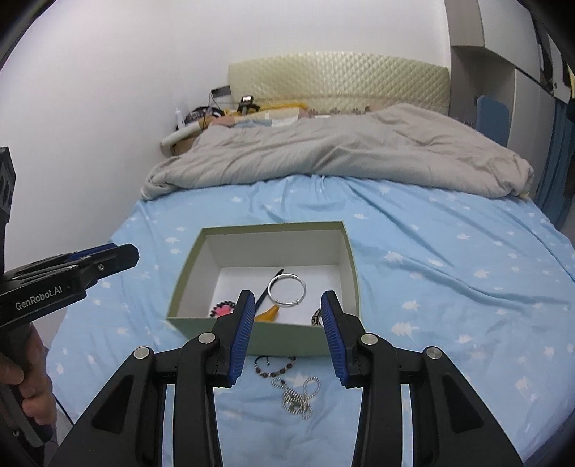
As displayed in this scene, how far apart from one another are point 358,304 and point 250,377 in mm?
187

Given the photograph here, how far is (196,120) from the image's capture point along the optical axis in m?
1.483

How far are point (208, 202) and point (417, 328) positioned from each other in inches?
24.24

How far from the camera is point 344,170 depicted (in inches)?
25.08

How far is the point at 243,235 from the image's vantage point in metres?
0.368

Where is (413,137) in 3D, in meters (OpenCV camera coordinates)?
(0.560, -0.433, 0.811)

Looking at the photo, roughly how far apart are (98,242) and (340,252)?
1180 mm

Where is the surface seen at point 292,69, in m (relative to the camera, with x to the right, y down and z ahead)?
(0.042, -1.183, 1.291)

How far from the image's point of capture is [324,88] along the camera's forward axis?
134.8 centimetres

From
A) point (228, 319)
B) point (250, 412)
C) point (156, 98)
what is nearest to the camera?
point (228, 319)

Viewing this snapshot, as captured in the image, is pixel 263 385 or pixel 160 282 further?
pixel 160 282

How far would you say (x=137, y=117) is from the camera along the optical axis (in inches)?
40.32

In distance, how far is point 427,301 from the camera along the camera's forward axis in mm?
318

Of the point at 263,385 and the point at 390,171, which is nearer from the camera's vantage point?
the point at 263,385

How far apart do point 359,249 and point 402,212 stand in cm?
18.4

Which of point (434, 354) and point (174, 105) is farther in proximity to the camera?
point (174, 105)

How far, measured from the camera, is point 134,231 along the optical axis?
0.581m

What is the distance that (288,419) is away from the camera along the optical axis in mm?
214

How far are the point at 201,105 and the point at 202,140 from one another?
863mm

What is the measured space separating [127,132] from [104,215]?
1.691 ft

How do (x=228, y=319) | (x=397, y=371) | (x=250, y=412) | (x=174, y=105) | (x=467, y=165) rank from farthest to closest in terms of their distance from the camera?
(x=174, y=105) → (x=467, y=165) → (x=250, y=412) → (x=228, y=319) → (x=397, y=371)

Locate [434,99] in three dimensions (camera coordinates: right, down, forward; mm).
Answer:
(1121, -1035, 1191)

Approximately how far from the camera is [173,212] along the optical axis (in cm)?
62.8
